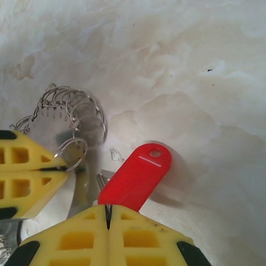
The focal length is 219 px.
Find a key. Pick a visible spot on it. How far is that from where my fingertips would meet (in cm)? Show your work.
Where the fingertips would meet: at (109, 217), depth ≈ 9.3 cm
Key: at (138, 174), depth ≈ 11.1 cm
Ahead = object depth - fingertip depth = 11.1 - 9.3 = 1.8 cm
Right of the fingertips ≈ 1.5 cm
Down from the fingertips ≈ -1.5 cm
Distance = sqrt(ahead^2 + right^2 + down^2) = sqrt(1.8^2 + 1.5^2 + (-1.5)^2) = 2.8 cm
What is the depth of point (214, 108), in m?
0.11
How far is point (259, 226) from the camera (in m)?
0.09
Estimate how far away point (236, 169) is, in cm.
9.7
